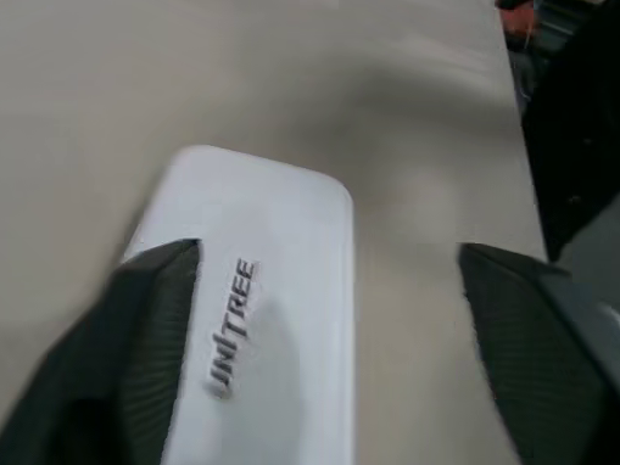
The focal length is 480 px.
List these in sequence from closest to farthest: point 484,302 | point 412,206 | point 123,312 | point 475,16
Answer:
point 123,312, point 484,302, point 412,206, point 475,16

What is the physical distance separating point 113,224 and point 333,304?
93 millimetres

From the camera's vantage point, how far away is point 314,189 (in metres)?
0.22

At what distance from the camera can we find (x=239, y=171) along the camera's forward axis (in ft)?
0.71

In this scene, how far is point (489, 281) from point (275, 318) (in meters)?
0.09

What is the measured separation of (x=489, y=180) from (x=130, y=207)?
0.20 metres

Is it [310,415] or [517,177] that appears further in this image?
[517,177]

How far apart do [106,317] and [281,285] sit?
0.376 feet

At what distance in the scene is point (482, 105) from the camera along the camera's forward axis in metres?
0.34

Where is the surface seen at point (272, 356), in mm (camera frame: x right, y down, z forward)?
(-13, 41, 160)

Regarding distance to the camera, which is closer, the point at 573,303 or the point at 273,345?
the point at 573,303

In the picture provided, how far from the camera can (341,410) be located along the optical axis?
154 millimetres

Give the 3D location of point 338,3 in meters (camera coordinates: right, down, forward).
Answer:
(0.024, -0.196, 0.405)

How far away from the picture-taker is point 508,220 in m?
0.26

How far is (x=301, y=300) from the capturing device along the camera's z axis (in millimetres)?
179

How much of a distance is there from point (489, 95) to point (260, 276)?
0.834ft

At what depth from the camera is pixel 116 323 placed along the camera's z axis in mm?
67

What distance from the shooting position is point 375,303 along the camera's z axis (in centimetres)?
19.8

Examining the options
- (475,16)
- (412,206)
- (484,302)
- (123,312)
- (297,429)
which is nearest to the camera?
(123,312)

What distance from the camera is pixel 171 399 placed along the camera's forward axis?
0.261 ft

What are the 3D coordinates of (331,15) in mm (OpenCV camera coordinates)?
(18, -177, 385)

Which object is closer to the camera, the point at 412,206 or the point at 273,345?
the point at 273,345

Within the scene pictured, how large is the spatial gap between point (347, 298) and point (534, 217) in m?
0.14
